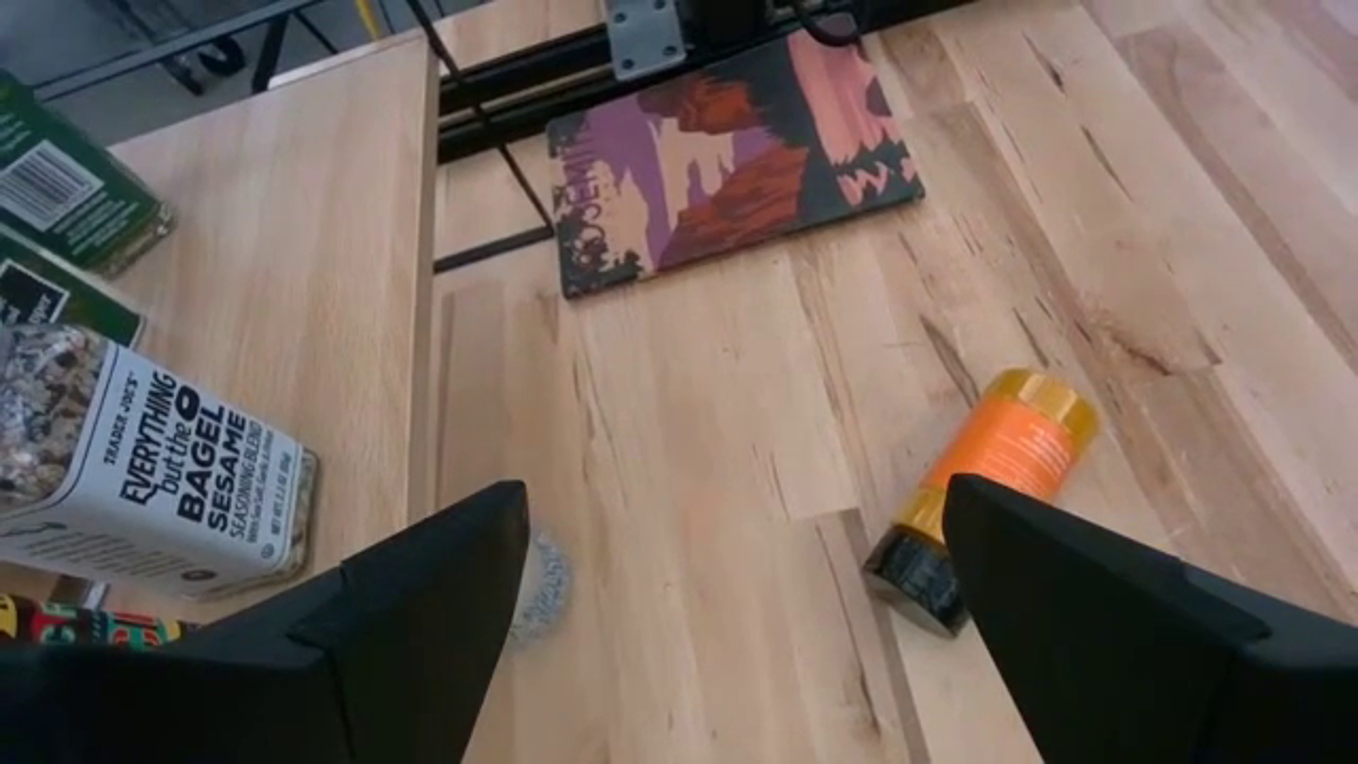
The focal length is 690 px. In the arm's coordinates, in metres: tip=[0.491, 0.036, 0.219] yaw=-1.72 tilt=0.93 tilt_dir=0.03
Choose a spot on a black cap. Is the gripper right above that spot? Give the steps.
Black cap: pixel (907, 569)
Going straight down, the gripper lands at: (835, 696)
Offset right in the image ≈ 0.035 m
Offset up in the image ≈ 0.039 m
Image right, in the arm's axes = (cos(yaw), sin(yaw)) = (cos(-1.72), sin(-1.72)) = (-0.149, -0.989)
Image up, in the arm's axes = (-sin(yaw), cos(yaw)) = (0.989, -0.149)
Move = offset right × image right + offset up × image up = 0.035 × (-0.149, -0.989) + 0.039 × (0.989, -0.149) = (0.033, -0.040) m
New position = tip + move = (0.491, 0.036) + (0.033, -0.040) = (0.524, -0.004) m
Distance to move = √(0.033² + (-0.040)²) = 0.052 m
Lined up (within 0.02 m)? 0.052 ≥ 0.02, so no
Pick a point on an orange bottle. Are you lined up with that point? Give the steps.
Orange bottle: pixel (1030, 427)
Going straight down, the gripper lands at: (835, 696)
Offset right in the image ≈ 0.091 m
Offset up in the image ≈ 0.089 m
Image right, in the arm's axes = (cos(yaw), sin(yaw)) = (cos(-1.72), sin(-1.72)) = (-0.149, -0.989)
Image up, in the arm's axes = (-sin(yaw), cos(yaw)) = (0.989, -0.149)
Move = offset right × image right + offset up × image up = 0.091 × (-0.149, -0.989) + 0.089 × (0.989, -0.149) = (0.074, -0.103) m
New position = tip + move = (0.491, 0.036) + (0.074, -0.103) = (0.565, -0.067) m
Distance to move = √(0.074² + (-0.103)²) = 0.127 m
Lined up (within 0.02 m)? 0.127 ≥ 0.02, so no
